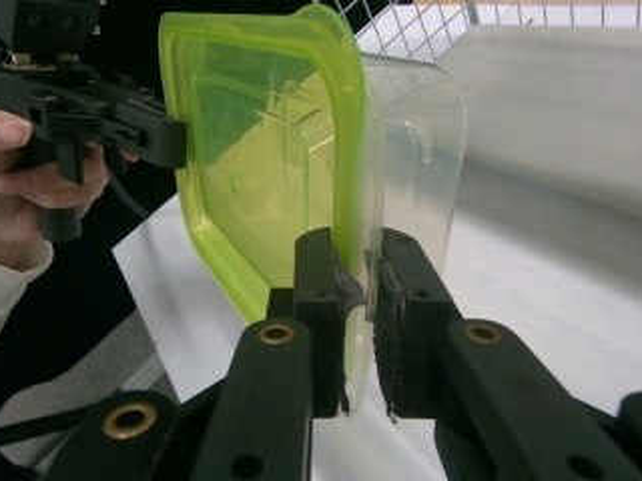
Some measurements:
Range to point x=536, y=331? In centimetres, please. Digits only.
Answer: 24.3
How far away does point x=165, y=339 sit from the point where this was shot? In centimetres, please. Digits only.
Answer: 38.5
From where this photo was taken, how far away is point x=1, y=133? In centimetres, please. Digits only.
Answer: 21.0
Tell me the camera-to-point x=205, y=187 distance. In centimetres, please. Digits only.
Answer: 21.3
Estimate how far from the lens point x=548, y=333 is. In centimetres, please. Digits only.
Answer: 23.9
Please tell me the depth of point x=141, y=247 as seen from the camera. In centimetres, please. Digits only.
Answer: 50.6
